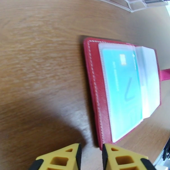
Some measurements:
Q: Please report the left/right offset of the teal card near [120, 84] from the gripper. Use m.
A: For the teal card near [120, 84]: 0.024 metres right.
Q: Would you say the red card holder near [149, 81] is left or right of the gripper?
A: Easy: right.
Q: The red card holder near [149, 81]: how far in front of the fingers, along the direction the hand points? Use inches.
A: 3.2 inches more.
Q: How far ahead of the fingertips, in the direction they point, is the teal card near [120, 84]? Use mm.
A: Approx. 43 millimetres.
